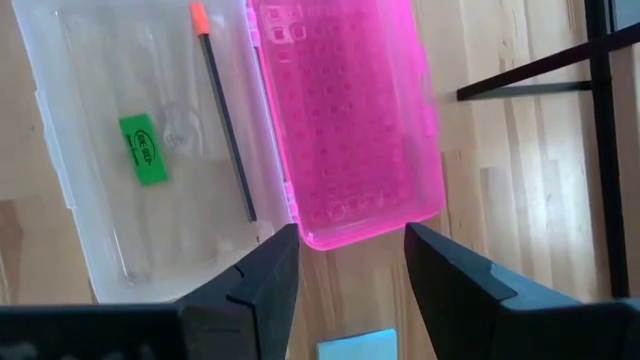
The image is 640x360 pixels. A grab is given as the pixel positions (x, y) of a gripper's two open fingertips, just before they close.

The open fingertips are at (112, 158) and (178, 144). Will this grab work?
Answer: Yes

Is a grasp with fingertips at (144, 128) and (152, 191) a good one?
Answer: No

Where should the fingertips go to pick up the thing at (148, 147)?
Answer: [[113, 157], [175, 143]]

